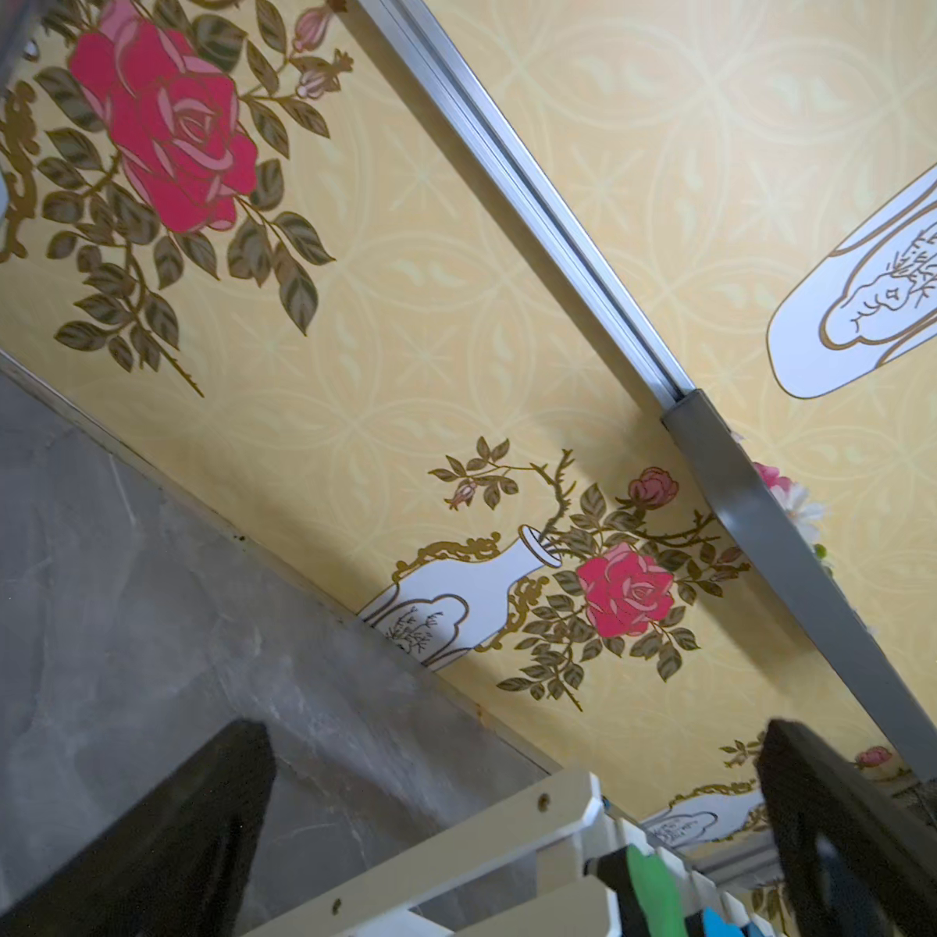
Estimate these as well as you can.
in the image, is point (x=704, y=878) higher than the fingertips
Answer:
No.
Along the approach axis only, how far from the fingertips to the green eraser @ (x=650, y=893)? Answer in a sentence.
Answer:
In the gripper's forward direction, the gap from the tips to the green eraser @ (x=650, y=893) measures 3.5 cm.
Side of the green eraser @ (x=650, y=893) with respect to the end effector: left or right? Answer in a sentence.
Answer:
To reach the green eraser @ (x=650, y=893), the hand has to go right.
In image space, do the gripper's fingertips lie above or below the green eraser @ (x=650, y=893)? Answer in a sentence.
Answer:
In the 2D image, the gripper's fingertips are above the green eraser @ (x=650, y=893).
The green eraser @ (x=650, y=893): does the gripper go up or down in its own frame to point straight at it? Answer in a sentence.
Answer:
In the tool frame, pointing straight at the green eraser @ (x=650, y=893) requires the gripper to move down.
